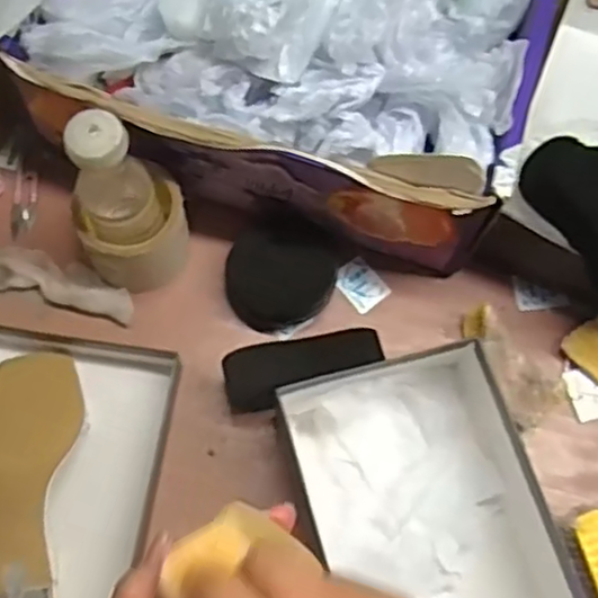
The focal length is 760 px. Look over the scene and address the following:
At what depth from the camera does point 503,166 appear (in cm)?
54.6

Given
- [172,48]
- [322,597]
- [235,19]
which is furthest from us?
[172,48]

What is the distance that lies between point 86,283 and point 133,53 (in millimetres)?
198

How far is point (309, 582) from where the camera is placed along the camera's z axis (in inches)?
11.70

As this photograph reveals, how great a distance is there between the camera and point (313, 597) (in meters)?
0.288

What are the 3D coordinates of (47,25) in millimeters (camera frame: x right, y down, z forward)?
(-197, -215, 582)

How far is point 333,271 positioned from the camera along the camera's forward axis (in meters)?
0.640

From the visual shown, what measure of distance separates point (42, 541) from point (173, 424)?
13.1 centimetres

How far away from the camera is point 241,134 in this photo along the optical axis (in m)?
0.556

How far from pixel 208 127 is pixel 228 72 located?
0.188 ft

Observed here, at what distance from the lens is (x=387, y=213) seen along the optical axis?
621 mm

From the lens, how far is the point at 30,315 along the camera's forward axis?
0.659m

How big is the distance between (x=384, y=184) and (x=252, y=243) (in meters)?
0.135

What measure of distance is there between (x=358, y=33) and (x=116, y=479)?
37.6 centimetres

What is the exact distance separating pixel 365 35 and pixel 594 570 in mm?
423

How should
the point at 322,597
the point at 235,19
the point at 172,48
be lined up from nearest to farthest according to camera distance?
1. the point at 322,597
2. the point at 235,19
3. the point at 172,48

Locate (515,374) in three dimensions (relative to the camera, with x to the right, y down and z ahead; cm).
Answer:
(17.5, 6.0, 62.5)

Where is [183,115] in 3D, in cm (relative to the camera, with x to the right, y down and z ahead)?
(-9.2, -14.6, 59.7)

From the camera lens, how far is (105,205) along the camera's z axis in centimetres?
59.2

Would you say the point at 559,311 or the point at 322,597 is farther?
the point at 559,311

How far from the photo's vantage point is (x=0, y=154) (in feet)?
2.320

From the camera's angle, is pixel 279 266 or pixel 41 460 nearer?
pixel 41 460

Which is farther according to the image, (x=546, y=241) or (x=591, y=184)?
(x=546, y=241)
